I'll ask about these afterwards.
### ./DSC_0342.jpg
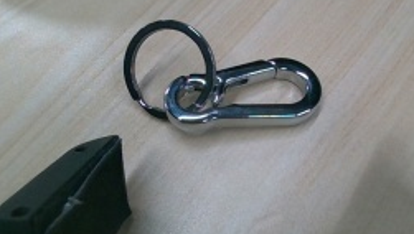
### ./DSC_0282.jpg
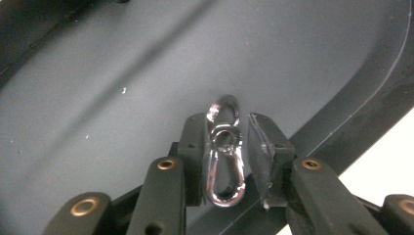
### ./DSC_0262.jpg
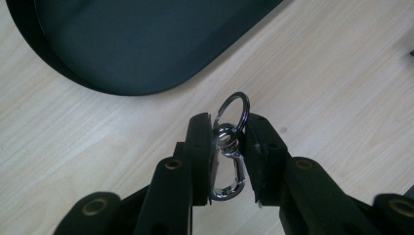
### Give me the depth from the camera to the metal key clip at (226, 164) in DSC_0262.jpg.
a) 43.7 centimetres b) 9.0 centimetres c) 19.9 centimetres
c

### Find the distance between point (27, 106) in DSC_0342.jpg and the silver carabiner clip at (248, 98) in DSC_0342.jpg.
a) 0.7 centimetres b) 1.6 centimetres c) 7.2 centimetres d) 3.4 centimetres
c

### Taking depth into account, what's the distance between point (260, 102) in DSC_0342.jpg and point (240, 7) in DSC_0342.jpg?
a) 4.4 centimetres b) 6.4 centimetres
a

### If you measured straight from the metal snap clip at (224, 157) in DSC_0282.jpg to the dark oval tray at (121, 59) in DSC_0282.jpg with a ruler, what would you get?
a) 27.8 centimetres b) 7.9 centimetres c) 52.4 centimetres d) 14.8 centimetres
b

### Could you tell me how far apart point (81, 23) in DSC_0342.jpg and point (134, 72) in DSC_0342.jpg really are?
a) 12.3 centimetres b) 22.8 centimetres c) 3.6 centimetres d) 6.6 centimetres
c

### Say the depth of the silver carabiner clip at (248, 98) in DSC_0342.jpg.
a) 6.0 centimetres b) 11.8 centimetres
b

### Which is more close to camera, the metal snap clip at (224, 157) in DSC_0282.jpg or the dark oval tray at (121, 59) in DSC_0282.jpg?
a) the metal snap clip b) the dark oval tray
a

